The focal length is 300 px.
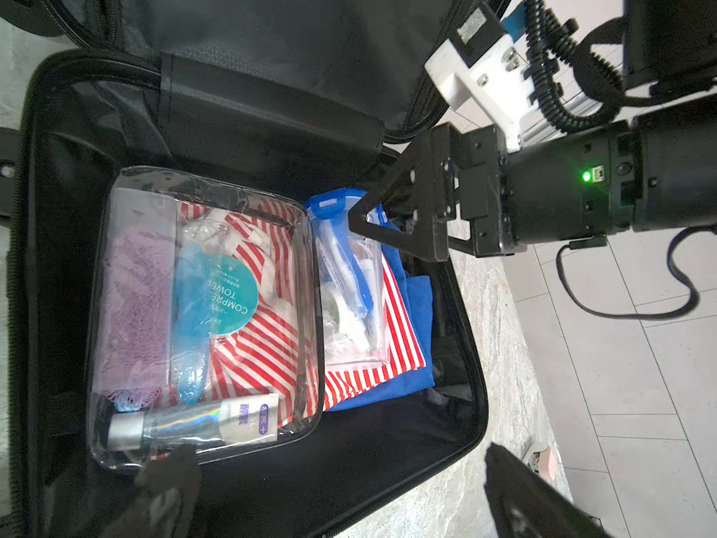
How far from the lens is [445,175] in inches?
7.33

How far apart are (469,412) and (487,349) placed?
9.12 inches

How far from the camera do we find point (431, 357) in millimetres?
356

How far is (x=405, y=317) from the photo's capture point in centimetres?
31.4

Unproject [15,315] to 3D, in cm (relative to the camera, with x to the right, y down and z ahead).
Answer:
(-15.8, 2.0, 12.9)

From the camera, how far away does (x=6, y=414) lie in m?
0.186

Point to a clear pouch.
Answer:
[205,325]

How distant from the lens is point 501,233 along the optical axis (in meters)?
0.182

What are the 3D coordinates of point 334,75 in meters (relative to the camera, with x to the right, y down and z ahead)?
(-0.026, -0.183, 0.314)

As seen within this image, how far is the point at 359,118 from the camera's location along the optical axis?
1.114 ft

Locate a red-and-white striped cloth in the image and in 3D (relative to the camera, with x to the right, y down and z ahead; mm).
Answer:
(363, 377), at (4, 97, 284)

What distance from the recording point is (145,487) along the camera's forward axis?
0.066m

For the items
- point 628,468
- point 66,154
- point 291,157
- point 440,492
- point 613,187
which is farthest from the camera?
point 628,468

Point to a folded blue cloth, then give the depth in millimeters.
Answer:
(424, 315), 343 millimeters

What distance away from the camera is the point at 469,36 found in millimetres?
223

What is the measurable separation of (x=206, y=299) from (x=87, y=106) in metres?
0.149

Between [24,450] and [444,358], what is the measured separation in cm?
34.2

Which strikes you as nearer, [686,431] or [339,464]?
[339,464]

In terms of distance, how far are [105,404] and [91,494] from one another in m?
0.043

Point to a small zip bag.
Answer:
[345,279]

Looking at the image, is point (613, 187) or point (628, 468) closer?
point (613, 187)
